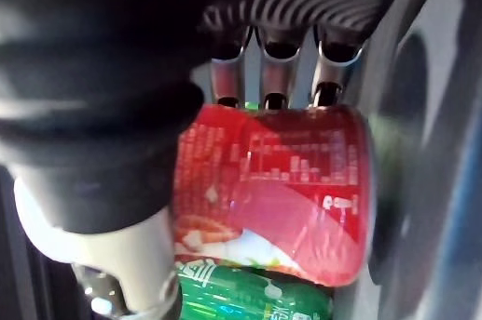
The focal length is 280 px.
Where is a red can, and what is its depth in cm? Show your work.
Pixel: (274, 194)
Edges: (273, 269), (274, 111)
Apparent size = √((274 − 273)² + (269 − 111)²) = 158 px
Actual size ≈ 5.5 cm
Distance from the camera = focal length × actual size / apparent size = 280 × 5.5 / 158 = 9.7 cm
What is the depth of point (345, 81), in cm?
12.6
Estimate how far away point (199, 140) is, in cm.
9.8
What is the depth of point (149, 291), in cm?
7.8
